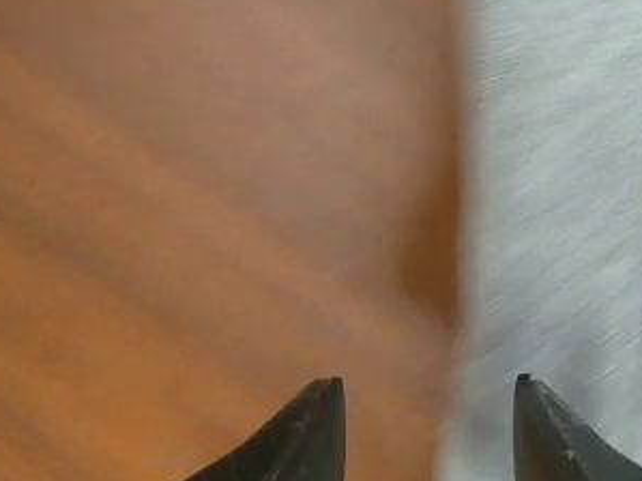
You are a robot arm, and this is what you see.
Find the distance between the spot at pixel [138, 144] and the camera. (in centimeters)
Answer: The spot at pixel [138, 144] sits about 19 centimetres away.
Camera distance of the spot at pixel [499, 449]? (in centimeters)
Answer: It's 19 centimetres away.
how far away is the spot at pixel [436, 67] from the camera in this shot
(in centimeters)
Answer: 16 centimetres or so.
